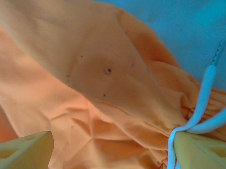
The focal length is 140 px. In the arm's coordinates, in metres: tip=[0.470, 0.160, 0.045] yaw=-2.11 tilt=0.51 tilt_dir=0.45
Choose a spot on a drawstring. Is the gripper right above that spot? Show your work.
Drawstring: at (201, 102)
Spot straight below the gripper: (122, 128)
Error right in the picture ≈ 0.051 m
Error up in the picture ≈ 0.026 m
Picture right, in the arm's axes = (cos(yaw), sin(yaw)) = (cos(-2.11), sin(-2.11)) = (-0.513, -0.858)
Picture up, in the arm's axes = (-sin(yaw), cos(yaw)) = (0.858, -0.513)
Move = error right × picture right + error up × picture up = 0.051 × (-0.513, -0.858) + 0.026 × (0.858, -0.513) = (-0.004, -0.057) m
Goal = tip + move = (0.470, 0.160) + (-0.004, -0.057) = (0.466, 0.103) m
Distance to move = √((-0.004)² + (-0.057)²) = 0.057 m
Lined up (within 0.02 m)? 0.057 ≥ 0.02, so no
